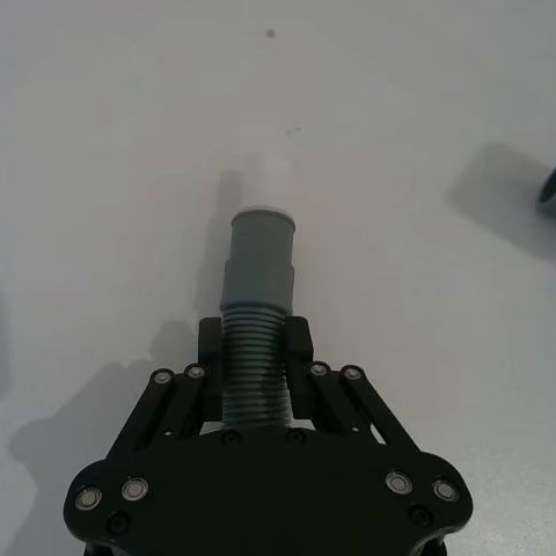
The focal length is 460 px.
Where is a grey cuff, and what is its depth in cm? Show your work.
Pixel: (258, 248)
Edges: (228, 257), (291, 261)
Apparent size = √((291 - 228)² + (261 - 257)²) = 63 px
Physical size ≈ 2.5 cm
Distance from the camera = focal length × physical size / apparent size = 460 × 2.5 / 63 = 18.3 cm
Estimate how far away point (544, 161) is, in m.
0.251
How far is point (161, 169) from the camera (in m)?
0.217
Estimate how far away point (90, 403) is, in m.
0.178
